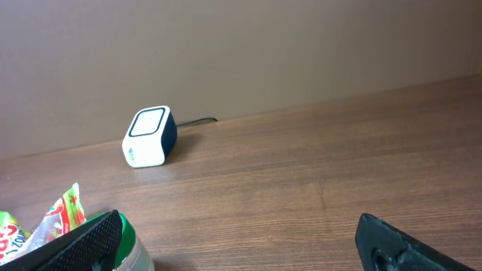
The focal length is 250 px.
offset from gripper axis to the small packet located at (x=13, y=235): left by 30.4 centimetres and down by 18.9 centimetres
